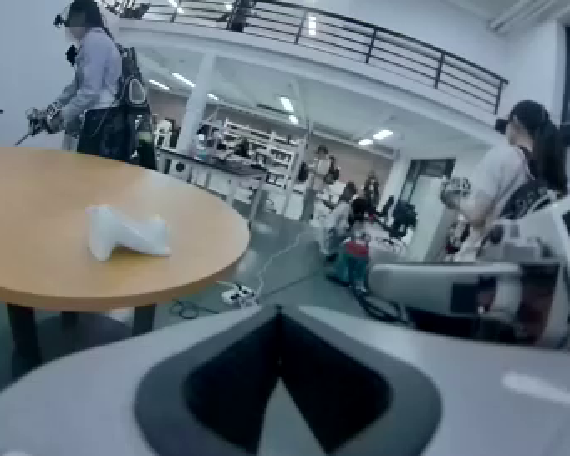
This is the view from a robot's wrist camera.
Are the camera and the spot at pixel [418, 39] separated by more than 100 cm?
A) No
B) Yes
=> B
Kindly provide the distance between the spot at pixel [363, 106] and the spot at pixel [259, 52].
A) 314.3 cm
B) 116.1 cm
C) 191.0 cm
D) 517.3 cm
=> C
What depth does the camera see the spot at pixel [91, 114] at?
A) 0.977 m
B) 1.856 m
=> A
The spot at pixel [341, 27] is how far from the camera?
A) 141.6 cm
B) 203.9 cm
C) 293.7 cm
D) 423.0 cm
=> C
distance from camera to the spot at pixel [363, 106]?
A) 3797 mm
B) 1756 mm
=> A
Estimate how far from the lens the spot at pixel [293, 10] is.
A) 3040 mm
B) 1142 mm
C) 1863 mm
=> A
